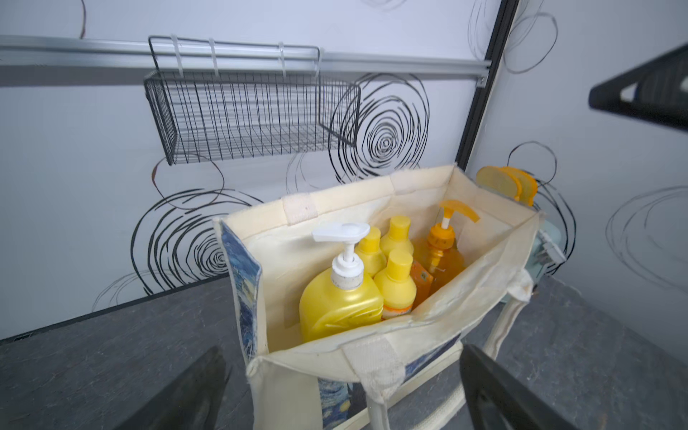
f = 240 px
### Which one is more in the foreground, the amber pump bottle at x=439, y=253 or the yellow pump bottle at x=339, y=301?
The yellow pump bottle

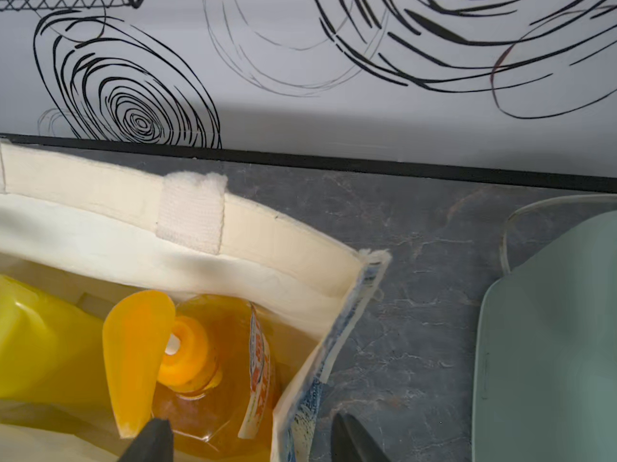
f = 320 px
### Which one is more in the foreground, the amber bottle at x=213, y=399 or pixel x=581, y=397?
The amber bottle at x=213, y=399

